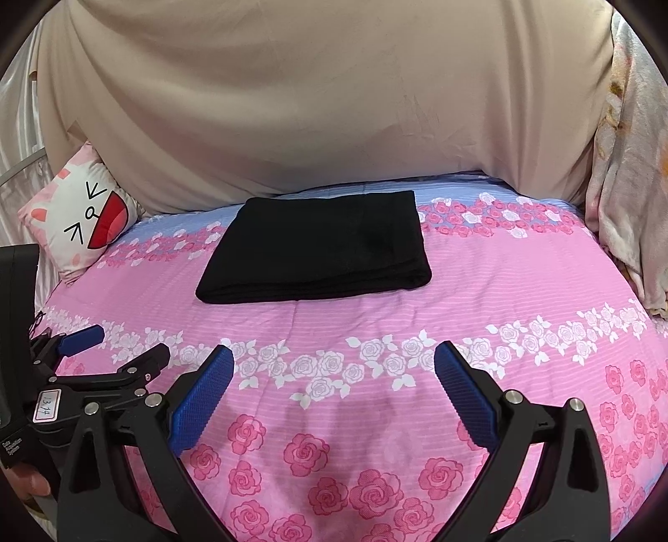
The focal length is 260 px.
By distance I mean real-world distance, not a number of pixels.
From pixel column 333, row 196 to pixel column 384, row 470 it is 44.3 centimetres.
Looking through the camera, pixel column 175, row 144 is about 40.9 centimetres away.
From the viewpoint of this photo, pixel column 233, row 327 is 27.7 centimetres away.
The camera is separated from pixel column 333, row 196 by 47.7 centimetres.
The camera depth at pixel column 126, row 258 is 50.1 centimetres.
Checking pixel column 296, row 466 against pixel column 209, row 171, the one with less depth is pixel column 296, row 466.
